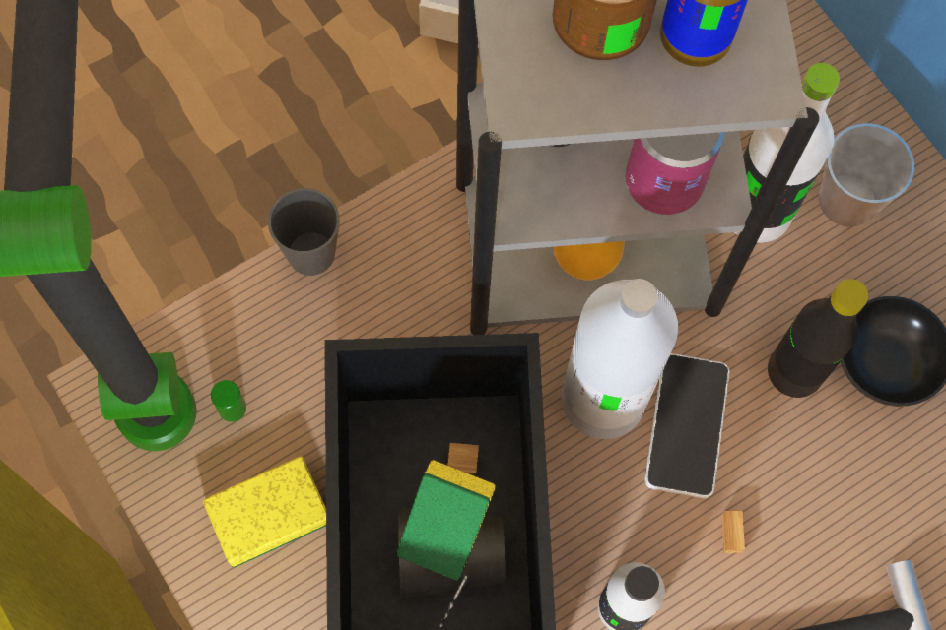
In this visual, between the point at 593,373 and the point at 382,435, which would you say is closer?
the point at 593,373

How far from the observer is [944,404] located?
1574 mm

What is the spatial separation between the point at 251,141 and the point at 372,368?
1190 mm

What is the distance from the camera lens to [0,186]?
8.288 feet

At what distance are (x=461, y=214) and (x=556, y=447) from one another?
0.911ft

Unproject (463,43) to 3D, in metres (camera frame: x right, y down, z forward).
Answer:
(-0.008, -0.241, 1.343)

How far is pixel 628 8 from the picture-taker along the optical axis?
1.121 meters

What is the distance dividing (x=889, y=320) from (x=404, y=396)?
20.36 inches

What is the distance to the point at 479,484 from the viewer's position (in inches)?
53.73

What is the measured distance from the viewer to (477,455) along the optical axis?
4.968 ft

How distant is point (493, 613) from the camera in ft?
4.891

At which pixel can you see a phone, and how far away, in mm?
[688,426], 1552 mm

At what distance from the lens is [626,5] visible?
3.675 ft

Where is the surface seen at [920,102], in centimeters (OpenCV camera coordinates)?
(48.9, -23.2, 164.9)

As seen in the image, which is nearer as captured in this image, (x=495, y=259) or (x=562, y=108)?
(x=562, y=108)

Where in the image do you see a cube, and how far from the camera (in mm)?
(463, 458), 1513 mm

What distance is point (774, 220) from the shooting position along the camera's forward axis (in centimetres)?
157.4

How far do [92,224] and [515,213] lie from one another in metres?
1.306

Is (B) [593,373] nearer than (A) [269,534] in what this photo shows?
Yes
